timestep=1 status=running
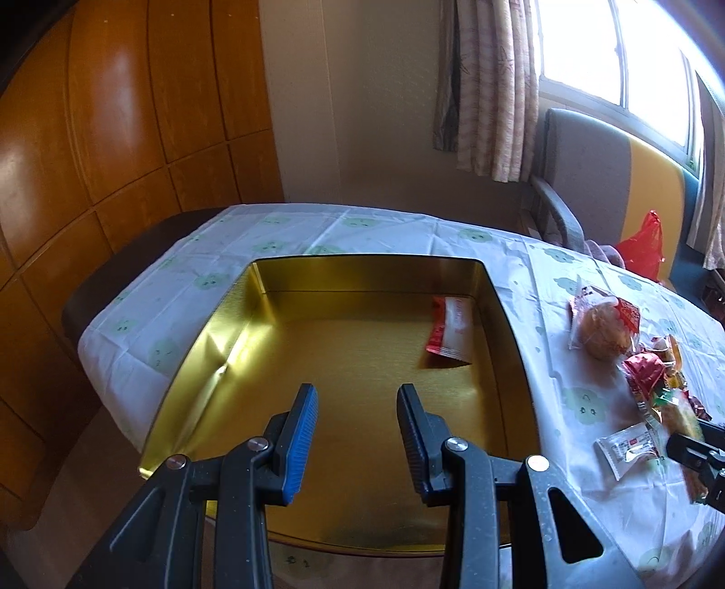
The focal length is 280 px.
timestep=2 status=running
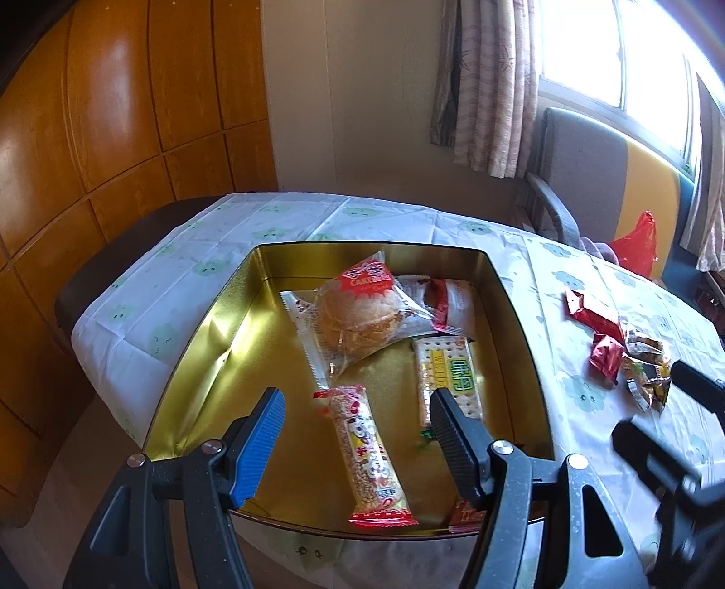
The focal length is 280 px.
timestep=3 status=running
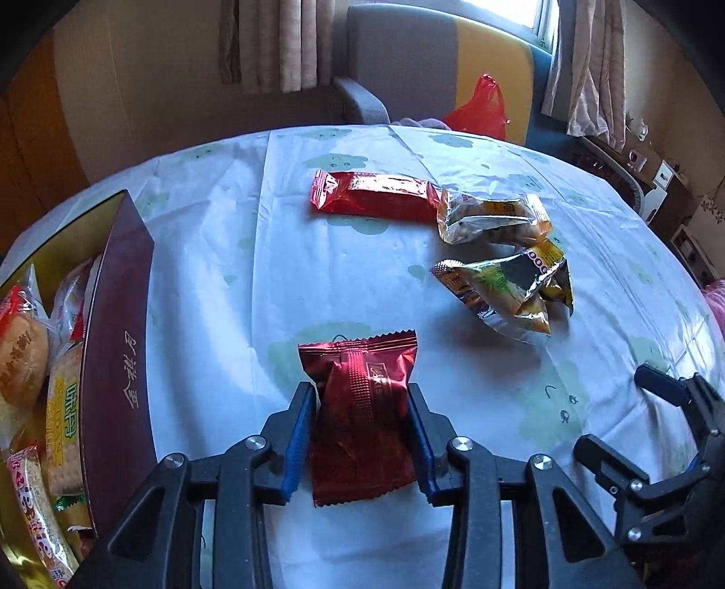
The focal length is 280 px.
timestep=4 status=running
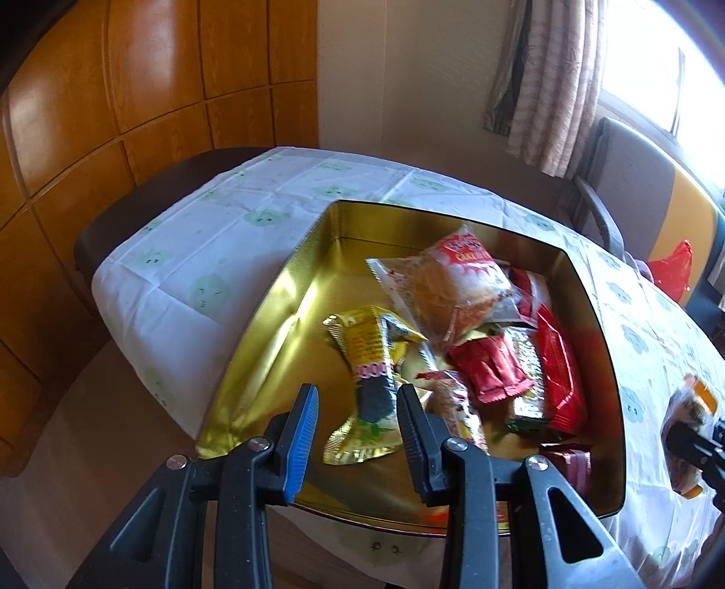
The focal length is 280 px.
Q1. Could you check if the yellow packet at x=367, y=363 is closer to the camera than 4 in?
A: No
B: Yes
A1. A

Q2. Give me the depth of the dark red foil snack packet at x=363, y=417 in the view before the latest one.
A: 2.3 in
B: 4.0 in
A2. B

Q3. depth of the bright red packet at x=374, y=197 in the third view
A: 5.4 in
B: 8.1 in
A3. B

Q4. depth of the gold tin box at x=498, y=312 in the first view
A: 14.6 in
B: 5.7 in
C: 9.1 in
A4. C

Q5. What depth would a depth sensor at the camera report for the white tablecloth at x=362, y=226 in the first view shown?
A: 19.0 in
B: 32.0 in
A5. A

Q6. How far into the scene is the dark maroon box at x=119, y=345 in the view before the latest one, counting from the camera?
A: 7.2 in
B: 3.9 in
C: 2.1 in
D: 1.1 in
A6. B

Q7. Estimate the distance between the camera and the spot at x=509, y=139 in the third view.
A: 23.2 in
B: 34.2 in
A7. B

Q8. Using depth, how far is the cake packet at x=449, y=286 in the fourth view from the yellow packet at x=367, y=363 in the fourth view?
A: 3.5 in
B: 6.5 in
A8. A

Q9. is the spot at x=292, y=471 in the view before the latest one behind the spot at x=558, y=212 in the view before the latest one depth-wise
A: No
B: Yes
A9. A

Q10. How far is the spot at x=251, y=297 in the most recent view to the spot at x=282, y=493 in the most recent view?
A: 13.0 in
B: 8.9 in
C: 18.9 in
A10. B

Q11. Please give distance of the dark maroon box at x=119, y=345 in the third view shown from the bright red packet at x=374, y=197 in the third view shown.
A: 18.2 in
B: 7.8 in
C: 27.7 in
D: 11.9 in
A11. B

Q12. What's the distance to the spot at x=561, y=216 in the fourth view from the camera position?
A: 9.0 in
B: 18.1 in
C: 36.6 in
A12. C

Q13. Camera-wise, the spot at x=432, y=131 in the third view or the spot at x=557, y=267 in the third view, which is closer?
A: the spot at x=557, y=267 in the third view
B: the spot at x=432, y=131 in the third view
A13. A

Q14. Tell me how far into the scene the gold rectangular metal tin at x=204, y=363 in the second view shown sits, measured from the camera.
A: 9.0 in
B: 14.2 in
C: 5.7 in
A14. A

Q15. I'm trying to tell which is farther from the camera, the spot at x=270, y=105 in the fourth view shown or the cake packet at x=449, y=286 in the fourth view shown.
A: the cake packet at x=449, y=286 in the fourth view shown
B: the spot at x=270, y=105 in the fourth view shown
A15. B

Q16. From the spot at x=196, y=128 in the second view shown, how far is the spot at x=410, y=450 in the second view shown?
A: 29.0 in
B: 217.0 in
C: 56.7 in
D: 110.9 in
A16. C

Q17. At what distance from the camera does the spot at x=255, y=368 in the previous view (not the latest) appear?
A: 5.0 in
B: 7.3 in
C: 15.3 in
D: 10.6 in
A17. A

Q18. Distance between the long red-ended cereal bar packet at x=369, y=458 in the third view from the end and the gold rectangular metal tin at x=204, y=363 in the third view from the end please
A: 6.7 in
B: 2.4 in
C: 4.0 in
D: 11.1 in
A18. A

